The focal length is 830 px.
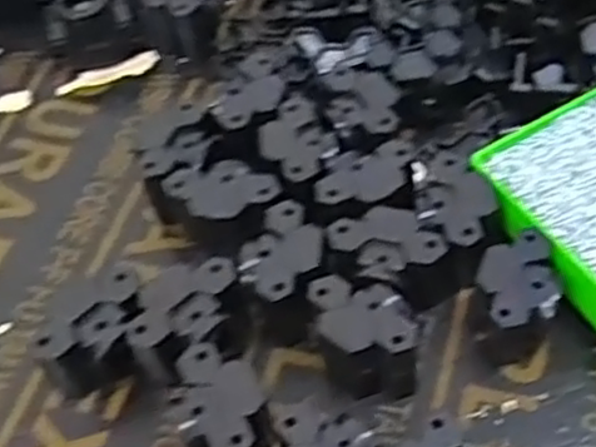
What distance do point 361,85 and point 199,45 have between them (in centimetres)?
13.0

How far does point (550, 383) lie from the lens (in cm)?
38.9

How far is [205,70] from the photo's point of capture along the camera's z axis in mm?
551

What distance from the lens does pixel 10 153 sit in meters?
0.53

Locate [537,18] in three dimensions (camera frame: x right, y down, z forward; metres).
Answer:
(0.140, -0.119, 0.473)

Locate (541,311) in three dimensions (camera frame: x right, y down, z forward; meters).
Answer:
(0.115, 0.041, 0.377)

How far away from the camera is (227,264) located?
40.9cm

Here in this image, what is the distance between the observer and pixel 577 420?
375mm

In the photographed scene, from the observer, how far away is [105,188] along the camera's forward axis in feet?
1.64

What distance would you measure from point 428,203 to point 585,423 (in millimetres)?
134

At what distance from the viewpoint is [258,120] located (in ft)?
1.53

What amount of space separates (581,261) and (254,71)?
0.21m

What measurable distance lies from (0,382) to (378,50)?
27.5cm

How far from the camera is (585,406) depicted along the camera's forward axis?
0.38m

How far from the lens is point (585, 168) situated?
0.42 meters

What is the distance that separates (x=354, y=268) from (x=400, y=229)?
30 mm

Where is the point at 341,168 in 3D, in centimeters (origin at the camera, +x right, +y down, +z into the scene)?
(2.4, -2.9, 44.0)
